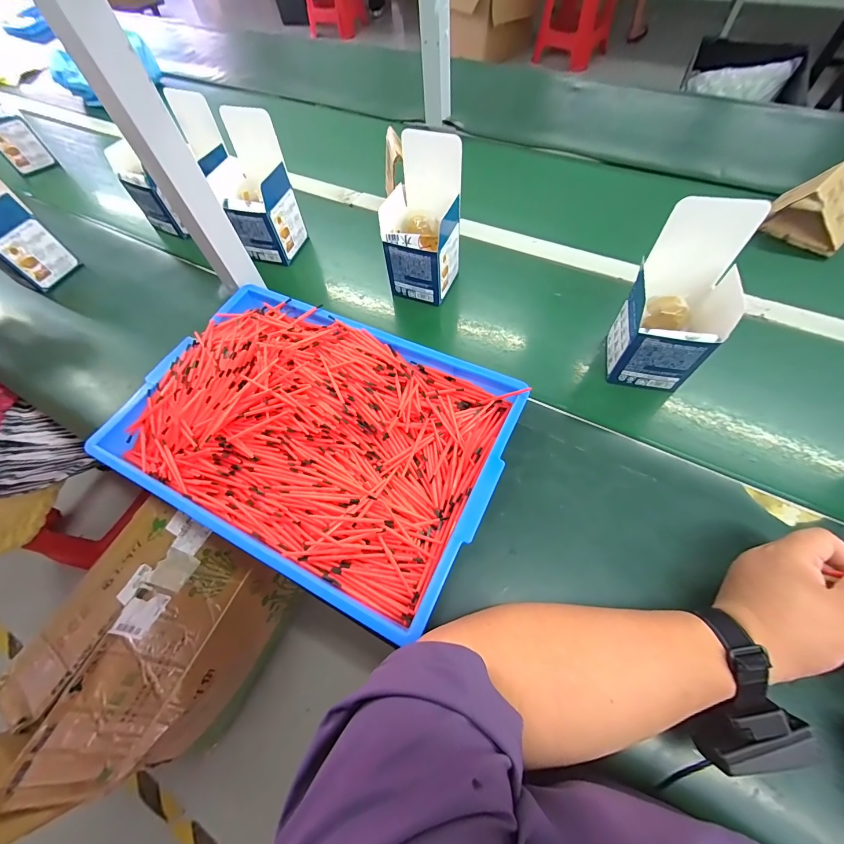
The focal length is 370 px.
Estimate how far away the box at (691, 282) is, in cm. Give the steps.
Edges: (738, 199), (642, 388)
Physical span ≈ 22.7 cm
Span in pixels = √((738 − 642)² + (388 − 199)²) = 212 px
Distance = focal length × physical span ÷ span in pixels = 370 × 22.7 ÷ 212 = 39.6 cm
